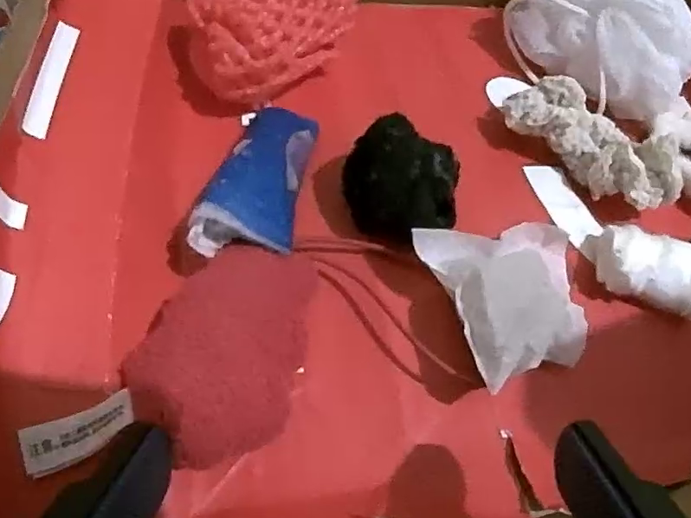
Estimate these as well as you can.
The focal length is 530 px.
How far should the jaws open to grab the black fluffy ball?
38 mm or so.
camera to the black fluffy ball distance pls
Depth: 161 mm.
